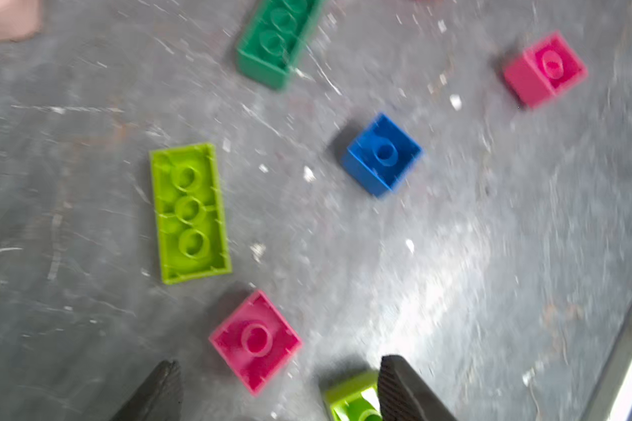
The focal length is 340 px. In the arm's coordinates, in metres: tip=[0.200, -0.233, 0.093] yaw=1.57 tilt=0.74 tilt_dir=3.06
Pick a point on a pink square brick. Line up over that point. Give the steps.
Pink square brick: at (257, 343)
Going straight down, the gripper lands at: (271, 345)
Error right in the image: about -0.007 m
Error up in the image: about 0.001 m
Image right, in the arm's axes = (cos(yaw), sin(yaw)) = (cos(1.57), sin(1.57)) = (0.001, 1.000)
Image up, in the arm's axes = (-sin(yaw), cos(yaw)) = (-1.000, 0.001)
Move = error right * image right + error up * image up = -0.007 * (0.001, 1.000) + 0.001 * (-1.000, 0.001) = (-0.001, -0.007) m
Target = tip + move = (0.200, -0.233) + (-0.001, -0.007) = (0.199, -0.240) m
Length of the move = sqrt((-0.001)^2 + (-0.007)^2) = 0.007 m
Lined up before the move (within 0.02 m)? 0.007 < 0.02, so yes
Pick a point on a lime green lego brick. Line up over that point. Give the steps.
Lime green lego brick: at (190, 213)
Going straight down, the gripper lands at: (271, 345)
Error right in the image: about -0.042 m
Error up in the image: about 0.060 m
Image right, in the arm's axes = (cos(yaw), sin(yaw)) = (cos(1.57), sin(1.57)) = (0.001, 1.000)
Image up, in the arm's axes = (-sin(yaw), cos(yaw)) = (-1.000, 0.001)
Move = error right * image right + error up * image up = -0.042 * (0.001, 1.000) + 0.060 * (-1.000, 0.001) = (-0.060, -0.042) m
Target = tip + move = (0.200, -0.233) + (-0.060, -0.042) = (0.140, -0.275) m
Length of the move = sqrt((-0.060)^2 + (-0.042)^2) = 0.073 m
Lined up before the move (within 0.02 m)? 0.073 >= 0.02, so no
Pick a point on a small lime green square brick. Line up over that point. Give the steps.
Small lime green square brick: at (353, 397)
Going straight down, the gripper lands at: (271, 345)
Error right in the image: about 0.038 m
Error up in the image: about -0.021 m
Image right, in the arm's axes = (cos(yaw), sin(yaw)) = (cos(1.57), sin(1.57)) = (0.001, 1.000)
Image up, in the arm's axes = (-sin(yaw), cos(yaw)) = (-1.000, 0.001)
Move = error right * image right + error up * image up = 0.038 * (0.001, 1.000) + (-0.021) * (-1.000, 0.001) = (0.021, 0.038) m
Target = tip + move = (0.200, -0.233) + (0.021, 0.038) = (0.221, -0.195) m
Length of the move = sqrt(0.021^2 + 0.038^2) = 0.043 m
Lined up before the move (within 0.02 m)? 0.043 >= 0.02, so no
